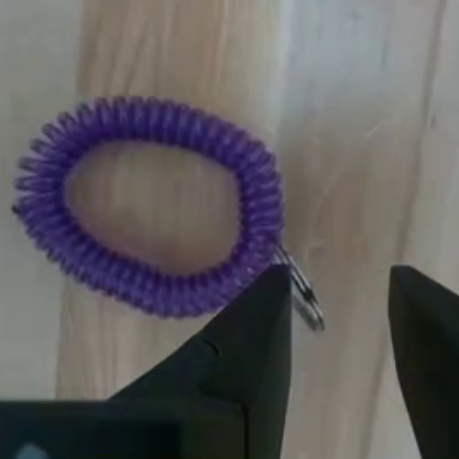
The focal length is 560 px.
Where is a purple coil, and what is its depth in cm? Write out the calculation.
Position in the image: (119, 119)
Opposite edges: (31, 149), (272, 253)
Apparent size = √((272 − 31)² + (253 − 149)²) = 262 px
Actual size ≈ 5.6 cm
Distance from the camera = focal length × actual size ÷ apparent size = 560 × 5.6 ÷ 262 = 12.0 cm
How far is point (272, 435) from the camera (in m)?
0.08
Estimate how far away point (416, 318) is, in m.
0.09
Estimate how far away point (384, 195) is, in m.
0.13
